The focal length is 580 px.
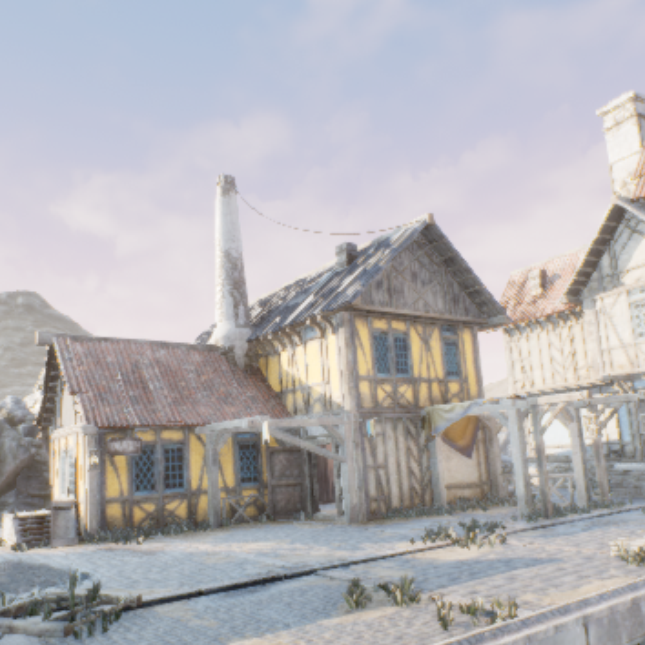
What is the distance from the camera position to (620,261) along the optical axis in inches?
873

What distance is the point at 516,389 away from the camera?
26.4m

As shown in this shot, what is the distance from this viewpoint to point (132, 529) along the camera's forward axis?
14.3 meters

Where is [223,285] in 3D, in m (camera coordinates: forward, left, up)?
(20.47, 3.59, 1.21)

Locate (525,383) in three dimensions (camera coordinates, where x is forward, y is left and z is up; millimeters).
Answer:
(26017, -8561, -2798)

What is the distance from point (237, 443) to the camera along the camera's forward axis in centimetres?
1720

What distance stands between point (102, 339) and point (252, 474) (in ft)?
20.3

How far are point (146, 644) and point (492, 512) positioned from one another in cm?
1263

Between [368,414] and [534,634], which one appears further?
[368,414]

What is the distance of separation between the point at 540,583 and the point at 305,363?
35.9 feet

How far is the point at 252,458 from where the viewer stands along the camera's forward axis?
17399mm

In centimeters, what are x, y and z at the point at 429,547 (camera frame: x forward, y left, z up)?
(1083, -195, -427)

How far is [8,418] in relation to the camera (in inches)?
880

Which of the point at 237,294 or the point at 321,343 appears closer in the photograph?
the point at 321,343

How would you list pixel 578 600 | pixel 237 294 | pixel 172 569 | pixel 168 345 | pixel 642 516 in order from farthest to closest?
1. pixel 237 294
2. pixel 168 345
3. pixel 642 516
4. pixel 172 569
5. pixel 578 600

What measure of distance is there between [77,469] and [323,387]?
7.35 m

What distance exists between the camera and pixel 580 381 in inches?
942

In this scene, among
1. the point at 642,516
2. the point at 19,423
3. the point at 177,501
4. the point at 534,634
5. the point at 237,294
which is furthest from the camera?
the point at 19,423

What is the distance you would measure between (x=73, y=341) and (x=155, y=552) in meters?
7.63

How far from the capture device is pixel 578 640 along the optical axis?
597 centimetres

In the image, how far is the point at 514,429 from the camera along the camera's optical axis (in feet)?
50.8

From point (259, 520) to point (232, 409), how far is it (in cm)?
340

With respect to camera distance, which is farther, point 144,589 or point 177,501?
point 177,501
